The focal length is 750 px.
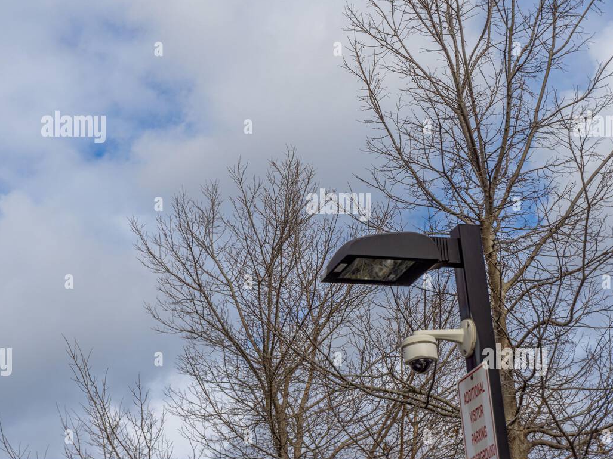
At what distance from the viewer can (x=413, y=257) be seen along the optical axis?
15.1 feet

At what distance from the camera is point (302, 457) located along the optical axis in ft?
33.2

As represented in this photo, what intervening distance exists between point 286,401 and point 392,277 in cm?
591

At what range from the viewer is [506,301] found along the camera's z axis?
6.97 metres

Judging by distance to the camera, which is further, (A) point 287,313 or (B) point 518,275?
(A) point 287,313

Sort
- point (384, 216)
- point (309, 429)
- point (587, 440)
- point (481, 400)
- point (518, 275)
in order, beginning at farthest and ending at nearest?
point (309, 429), point (384, 216), point (518, 275), point (587, 440), point (481, 400)

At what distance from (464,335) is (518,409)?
3.99ft

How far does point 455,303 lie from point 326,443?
2.70 metres

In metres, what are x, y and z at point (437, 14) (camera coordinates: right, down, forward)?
(1.36, -2.23, 7.68)

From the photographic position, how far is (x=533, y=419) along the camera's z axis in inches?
290

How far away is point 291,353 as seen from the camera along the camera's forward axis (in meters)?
9.96

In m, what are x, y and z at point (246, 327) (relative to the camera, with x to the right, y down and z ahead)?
(-0.84, 1.38, 10.54)

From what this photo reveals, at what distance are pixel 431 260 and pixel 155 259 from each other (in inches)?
304

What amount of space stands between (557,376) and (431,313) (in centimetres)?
322

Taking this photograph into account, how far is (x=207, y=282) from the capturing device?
11148mm

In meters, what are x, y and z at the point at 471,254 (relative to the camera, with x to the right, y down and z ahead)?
(1.08, 0.17, 4.85)

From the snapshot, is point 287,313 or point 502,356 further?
point 287,313

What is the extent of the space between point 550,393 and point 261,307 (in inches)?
173

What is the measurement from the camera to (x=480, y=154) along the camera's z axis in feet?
23.2

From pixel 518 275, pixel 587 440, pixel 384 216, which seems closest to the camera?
pixel 587 440

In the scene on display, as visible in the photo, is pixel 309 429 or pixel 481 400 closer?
pixel 481 400

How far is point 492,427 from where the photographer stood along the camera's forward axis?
13.8ft

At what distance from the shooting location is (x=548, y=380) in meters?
6.57
